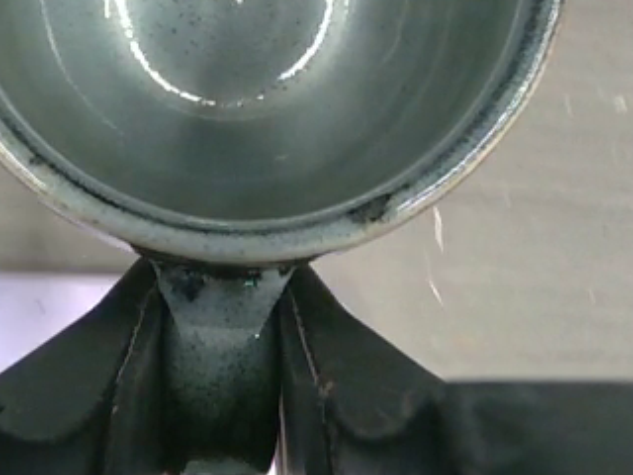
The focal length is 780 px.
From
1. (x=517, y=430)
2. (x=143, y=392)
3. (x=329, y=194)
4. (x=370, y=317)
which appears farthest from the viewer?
(x=370, y=317)

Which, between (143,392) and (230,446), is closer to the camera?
(143,392)

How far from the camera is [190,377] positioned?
0.11 m

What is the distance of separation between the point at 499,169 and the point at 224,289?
0.841 feet

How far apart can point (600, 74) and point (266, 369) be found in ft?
0.97

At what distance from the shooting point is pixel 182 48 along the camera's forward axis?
0.395ft

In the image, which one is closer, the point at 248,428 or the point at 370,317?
the point at 248,428

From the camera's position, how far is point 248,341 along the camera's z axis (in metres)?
0.11

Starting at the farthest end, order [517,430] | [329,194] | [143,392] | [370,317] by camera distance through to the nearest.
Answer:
[370,317] → [329,194] → [143,392] → [517,430]

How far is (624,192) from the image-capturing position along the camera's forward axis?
36.1 centimetres

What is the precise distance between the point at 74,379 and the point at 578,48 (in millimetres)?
327

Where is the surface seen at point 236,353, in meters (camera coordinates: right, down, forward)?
(-0.012, 0.016, 0.112)

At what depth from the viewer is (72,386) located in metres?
0.08

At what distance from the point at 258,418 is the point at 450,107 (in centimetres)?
5.1

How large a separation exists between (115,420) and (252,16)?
0.07 meters

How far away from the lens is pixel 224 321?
11.1 cm

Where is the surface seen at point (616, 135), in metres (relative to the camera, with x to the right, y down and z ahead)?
(0.134, -0.046, 0.361)

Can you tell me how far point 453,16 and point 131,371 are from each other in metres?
0.07

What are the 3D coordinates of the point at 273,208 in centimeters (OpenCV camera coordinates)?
(-0.6, -0.4, 10.7)

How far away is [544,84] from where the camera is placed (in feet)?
1.16

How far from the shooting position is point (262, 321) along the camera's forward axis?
0.11m

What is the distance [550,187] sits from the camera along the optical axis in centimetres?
35.2

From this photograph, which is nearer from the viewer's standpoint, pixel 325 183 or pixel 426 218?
pixel 325 183
